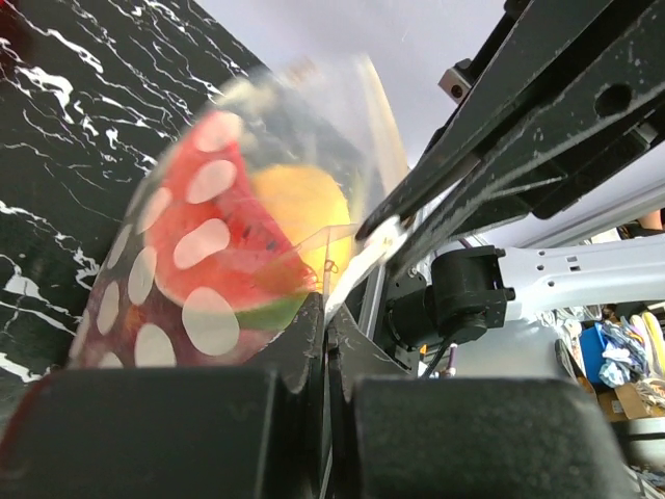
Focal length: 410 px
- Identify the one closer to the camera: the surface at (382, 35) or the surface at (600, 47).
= surface at (600, 47)
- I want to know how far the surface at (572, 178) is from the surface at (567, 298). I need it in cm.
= 28
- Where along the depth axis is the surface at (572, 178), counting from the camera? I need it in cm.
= 15
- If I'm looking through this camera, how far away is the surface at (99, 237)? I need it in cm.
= 32
